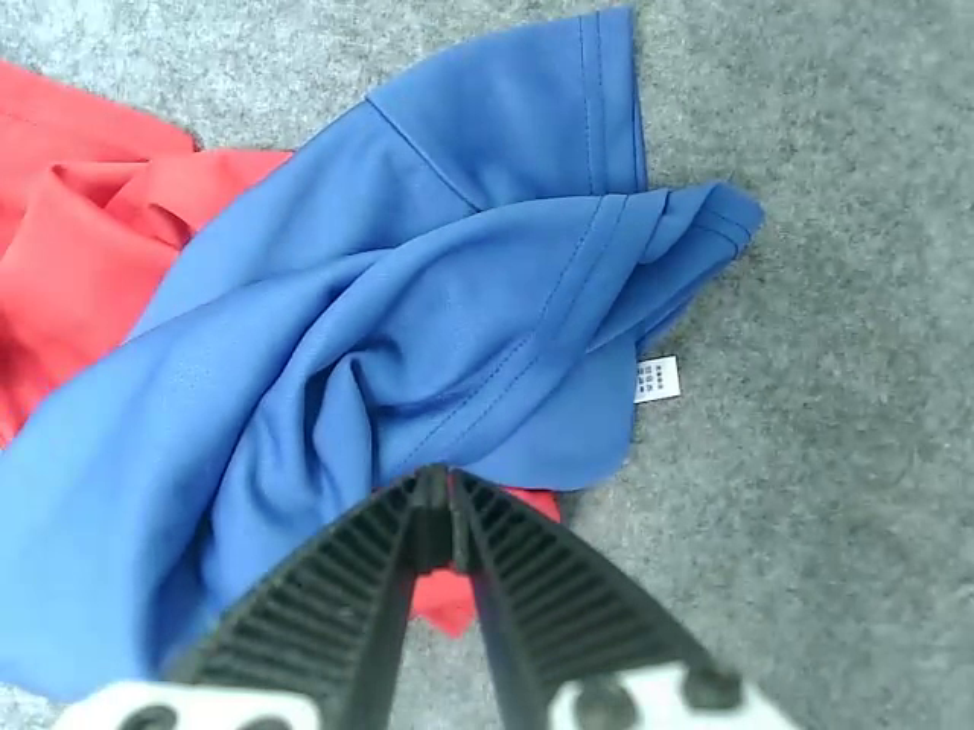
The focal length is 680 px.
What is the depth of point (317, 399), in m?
0.198
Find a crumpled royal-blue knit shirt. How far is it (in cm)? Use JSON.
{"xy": [379, 303], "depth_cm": 19.7}
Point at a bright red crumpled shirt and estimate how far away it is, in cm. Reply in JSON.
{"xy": [78, 242], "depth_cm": 22.2}
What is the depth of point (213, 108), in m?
0.243
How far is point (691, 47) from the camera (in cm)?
24.0
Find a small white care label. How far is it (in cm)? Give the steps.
Pixel: (658, 377)
Opposite edges: (652, 358), (658, 401)
Span in pixels = sqrt((658 - 652)**2 + (401 - 358)**2) = 43 px
Actual span ~ 1.5 cm
Depth = focal length * actual span / span in pixels = 680 * 1.5 / 43 = 23.7 cm
